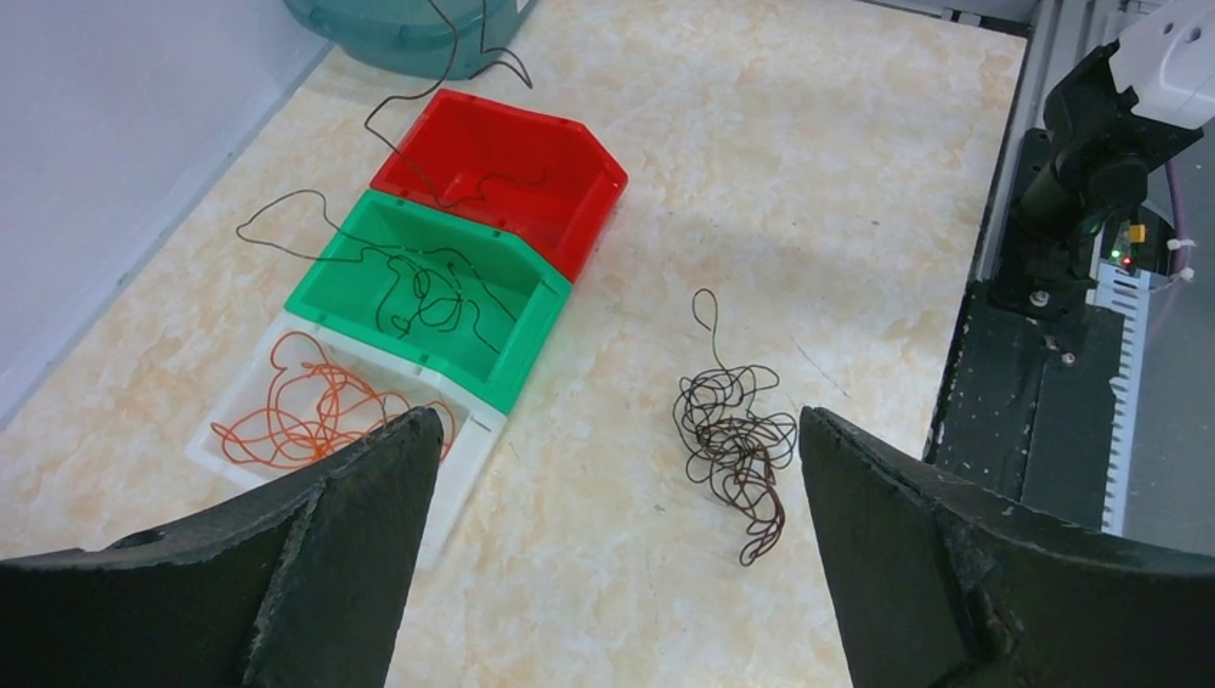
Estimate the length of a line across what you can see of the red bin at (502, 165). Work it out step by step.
True size ≈ 18.4 cm
Opposite edges: (413, 126), (607, 217)
Size in pixels = √((607 − 413)² + (217 − 126)²) = 214 px
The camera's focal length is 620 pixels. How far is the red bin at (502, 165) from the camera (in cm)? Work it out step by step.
Distance from the camera = focal length × true size / size in pixels = 620 × 18.4 / 214 = 53.3 cm
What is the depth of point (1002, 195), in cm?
54.9
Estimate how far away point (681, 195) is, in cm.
57.7
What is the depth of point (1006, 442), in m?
0.457
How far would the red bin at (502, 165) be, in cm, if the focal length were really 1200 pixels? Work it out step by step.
Distance from the camera = focal length × true size / size in pixels = 1200 × 18.4 / 214 = 103.2 cm
